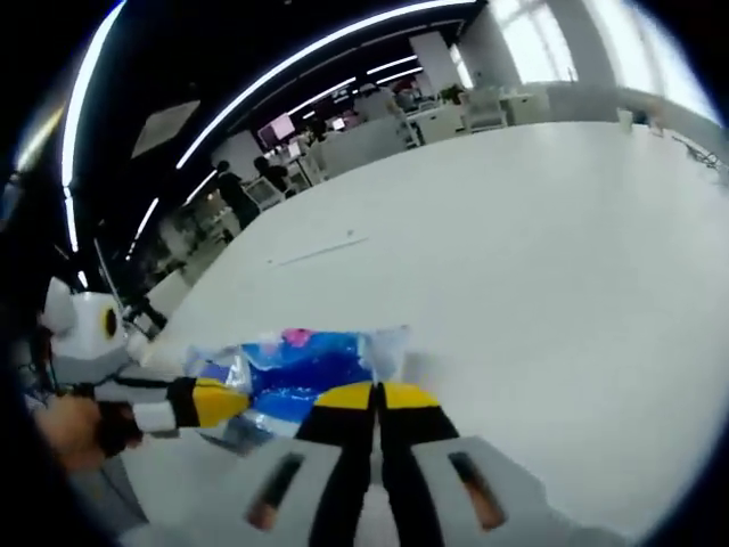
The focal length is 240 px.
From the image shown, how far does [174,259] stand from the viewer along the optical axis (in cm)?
394.5

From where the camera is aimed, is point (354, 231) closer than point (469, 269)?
No

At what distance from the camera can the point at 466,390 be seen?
14.2 cm

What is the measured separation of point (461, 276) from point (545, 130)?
70.2 cm

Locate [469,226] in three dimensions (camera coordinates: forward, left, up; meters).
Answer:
(0.282, -0.121, 0.065)

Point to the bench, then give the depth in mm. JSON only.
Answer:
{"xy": [547, 228], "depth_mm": 219}

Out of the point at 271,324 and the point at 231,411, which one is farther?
the point at 271,324

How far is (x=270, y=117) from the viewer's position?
4071 mm

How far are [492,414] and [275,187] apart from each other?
3.159 m

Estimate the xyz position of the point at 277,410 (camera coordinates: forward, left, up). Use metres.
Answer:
(0.135, 0.067, -0.092)

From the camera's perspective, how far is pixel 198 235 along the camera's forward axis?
171.08 inches

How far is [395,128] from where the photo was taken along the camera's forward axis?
1.034 m

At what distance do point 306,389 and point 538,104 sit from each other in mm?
3145

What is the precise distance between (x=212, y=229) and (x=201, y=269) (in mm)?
865

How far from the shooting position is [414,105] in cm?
385.3

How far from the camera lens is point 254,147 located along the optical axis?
4.340 metres

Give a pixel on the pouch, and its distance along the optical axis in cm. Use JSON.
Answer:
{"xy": [302, 362], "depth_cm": 14.3}

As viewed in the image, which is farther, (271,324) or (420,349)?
(271,324)

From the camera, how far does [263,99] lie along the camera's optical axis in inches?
139.96
